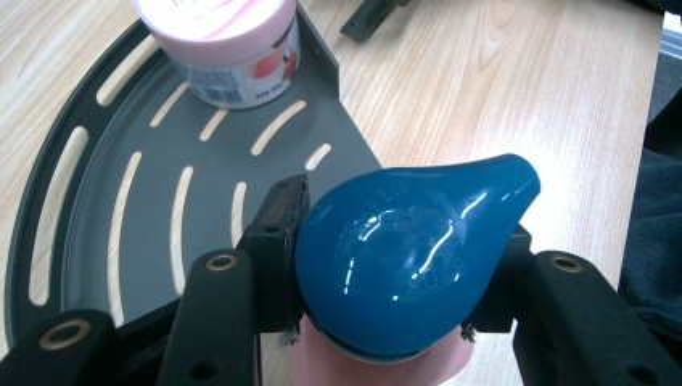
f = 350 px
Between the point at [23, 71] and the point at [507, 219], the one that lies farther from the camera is the point at [23, 71].
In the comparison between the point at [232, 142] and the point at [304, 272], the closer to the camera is the point at [304, 272].
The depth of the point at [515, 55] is 0.28 metres.
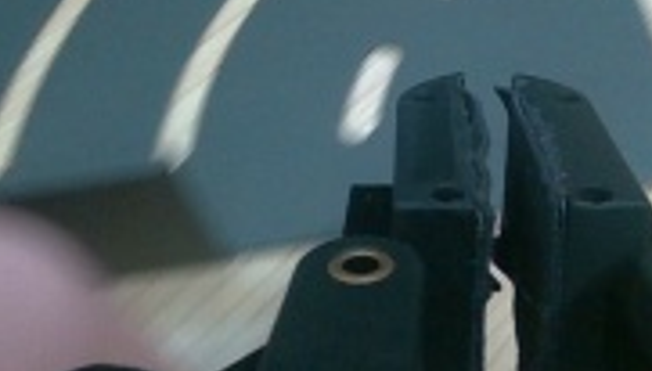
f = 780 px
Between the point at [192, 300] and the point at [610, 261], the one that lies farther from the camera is the point at [192, 300].
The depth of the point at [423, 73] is 0.18 metres.
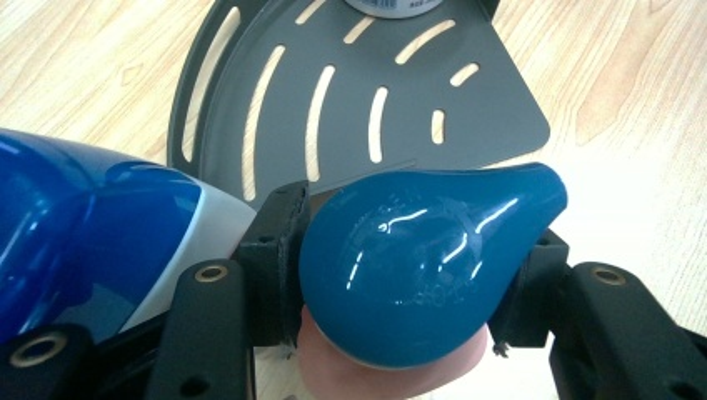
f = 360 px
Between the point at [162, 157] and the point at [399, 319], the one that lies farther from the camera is the point at [162, 157].
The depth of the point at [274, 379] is 0.19 metres.
